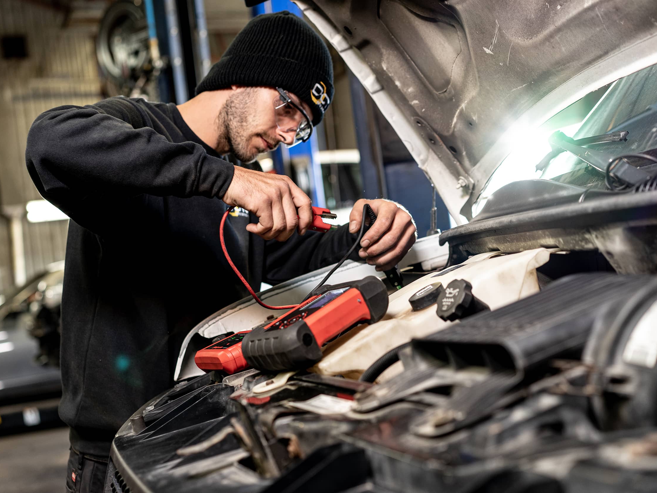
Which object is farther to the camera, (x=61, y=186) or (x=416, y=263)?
(x=416, y=263)

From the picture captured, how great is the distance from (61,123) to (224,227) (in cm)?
59

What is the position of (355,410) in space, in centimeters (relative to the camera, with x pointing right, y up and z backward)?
(3, -20, -73)

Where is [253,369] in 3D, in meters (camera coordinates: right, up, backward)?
(-0.14, -0.23, -1.12)

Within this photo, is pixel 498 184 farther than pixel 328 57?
No

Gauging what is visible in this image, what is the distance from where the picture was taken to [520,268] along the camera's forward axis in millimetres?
993

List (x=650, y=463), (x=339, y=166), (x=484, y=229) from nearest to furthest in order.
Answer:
(x=650, y=463), (x=484, y=229), (x=339, y=166)

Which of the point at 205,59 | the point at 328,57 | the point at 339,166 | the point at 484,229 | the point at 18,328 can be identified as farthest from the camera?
the point at 339,166

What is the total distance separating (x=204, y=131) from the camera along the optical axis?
1.81 m

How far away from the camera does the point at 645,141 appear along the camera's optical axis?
1.24 metres

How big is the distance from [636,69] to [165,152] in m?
0.98

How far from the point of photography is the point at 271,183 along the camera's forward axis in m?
1.19

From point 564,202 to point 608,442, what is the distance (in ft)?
1.89

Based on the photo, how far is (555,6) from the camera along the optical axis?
1.30 m

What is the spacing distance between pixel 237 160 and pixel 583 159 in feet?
3.49

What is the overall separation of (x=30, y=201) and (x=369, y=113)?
902cm

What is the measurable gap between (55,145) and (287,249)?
0.99 meters

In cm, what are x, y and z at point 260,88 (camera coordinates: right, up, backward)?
(-21, 48, -180)

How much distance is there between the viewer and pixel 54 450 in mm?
4123

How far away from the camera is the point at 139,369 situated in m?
1.50

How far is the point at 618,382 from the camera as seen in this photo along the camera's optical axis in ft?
1.85

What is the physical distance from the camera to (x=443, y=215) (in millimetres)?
2080

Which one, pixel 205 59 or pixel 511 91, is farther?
pixel 205 59
